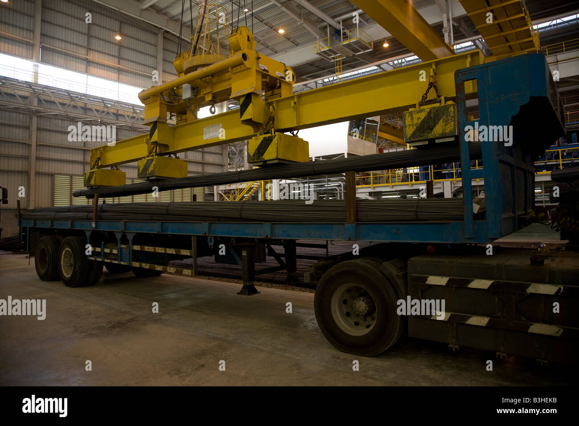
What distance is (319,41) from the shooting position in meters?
18.1

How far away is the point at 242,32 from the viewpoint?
570cm

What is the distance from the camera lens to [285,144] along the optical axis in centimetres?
521

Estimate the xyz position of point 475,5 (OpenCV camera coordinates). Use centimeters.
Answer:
(335, -373, 614)

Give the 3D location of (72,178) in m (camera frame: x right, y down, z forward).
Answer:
(-14.17, -2.23, 22.31)

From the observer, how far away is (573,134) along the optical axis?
15211mm

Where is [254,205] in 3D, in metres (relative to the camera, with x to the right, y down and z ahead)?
(-0.47, -0.10, 4.58)

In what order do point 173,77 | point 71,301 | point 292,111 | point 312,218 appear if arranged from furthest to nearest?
point 173,77
point 71,301
point 292,111
point 312,218

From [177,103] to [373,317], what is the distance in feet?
18.7

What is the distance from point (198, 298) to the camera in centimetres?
650

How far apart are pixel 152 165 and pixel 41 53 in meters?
20.3

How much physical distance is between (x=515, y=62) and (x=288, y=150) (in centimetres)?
304

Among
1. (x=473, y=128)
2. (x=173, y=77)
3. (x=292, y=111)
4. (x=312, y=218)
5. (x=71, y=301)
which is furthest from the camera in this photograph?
(x=173, y=77)

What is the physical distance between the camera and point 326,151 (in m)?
15.5

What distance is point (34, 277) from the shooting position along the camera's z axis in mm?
9055

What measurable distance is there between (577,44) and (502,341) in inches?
848

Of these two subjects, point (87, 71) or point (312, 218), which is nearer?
point (312, 218)

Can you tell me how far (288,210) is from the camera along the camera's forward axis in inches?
167

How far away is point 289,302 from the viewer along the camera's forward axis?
5.71m

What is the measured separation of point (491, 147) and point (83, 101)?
24246 millimetres

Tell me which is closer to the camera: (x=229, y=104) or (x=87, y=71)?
(x=87, y=71)

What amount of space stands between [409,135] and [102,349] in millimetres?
4398

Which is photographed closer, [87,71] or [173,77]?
[87,71]
